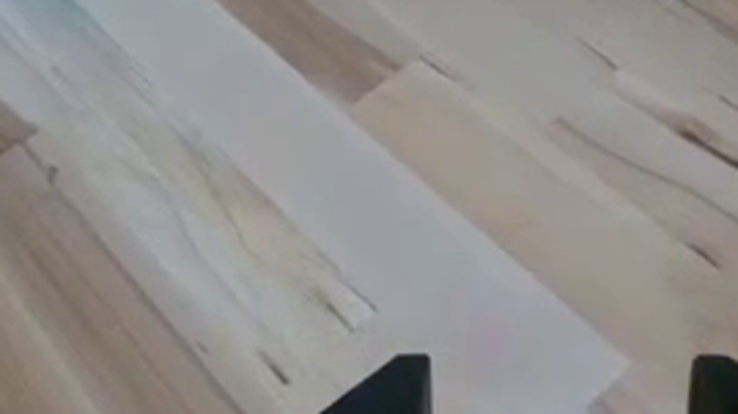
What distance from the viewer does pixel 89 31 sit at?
404 millimetres

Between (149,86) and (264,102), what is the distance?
52 millimetres

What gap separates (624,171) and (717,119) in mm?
40

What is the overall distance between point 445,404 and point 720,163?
12.7cm

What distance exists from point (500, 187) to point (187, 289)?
113 mm

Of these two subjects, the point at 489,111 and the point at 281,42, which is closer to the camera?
the point at 489,111

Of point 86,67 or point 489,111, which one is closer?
point 489,111

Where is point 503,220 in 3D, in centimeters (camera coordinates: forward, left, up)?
(30.2, -4.7, -0.5)

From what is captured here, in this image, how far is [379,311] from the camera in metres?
0.292

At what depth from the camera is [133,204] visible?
13.44 inches

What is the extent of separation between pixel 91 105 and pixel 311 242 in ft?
0.404

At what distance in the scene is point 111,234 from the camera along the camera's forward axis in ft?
1.098

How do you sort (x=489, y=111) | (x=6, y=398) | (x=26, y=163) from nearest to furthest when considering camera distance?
(x=6, y=398) → (x=489, y=111) → (x=26, y=163)

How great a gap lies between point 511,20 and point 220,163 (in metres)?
0.127

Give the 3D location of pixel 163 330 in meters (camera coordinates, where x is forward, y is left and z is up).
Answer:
(0.306, 0.067, -0.041)

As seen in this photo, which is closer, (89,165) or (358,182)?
(358,182)

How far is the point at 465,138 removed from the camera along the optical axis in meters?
0.326

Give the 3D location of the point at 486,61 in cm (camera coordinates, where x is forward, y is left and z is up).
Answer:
(34.6, -4.7, 5.6)

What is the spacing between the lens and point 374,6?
37.8 centimetres

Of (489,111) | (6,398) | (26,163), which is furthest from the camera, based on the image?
(26,163)

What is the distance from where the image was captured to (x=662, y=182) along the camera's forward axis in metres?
0.297

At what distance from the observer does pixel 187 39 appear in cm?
38.9

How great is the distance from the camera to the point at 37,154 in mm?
366
